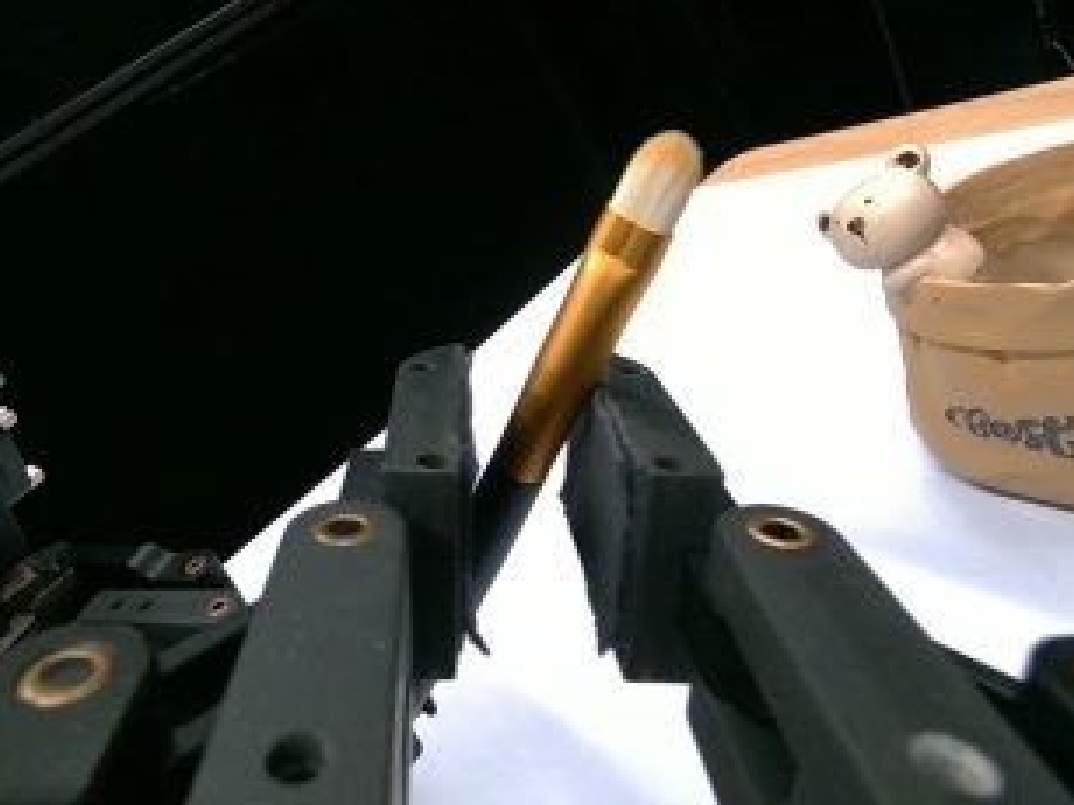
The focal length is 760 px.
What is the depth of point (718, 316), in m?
0.402
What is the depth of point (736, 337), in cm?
37.6
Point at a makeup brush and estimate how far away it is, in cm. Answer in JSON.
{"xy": [627, 239], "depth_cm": 8.7}
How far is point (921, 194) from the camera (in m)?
0.188
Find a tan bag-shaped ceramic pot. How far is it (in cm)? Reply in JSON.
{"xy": [1051, 344], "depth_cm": 17.4}
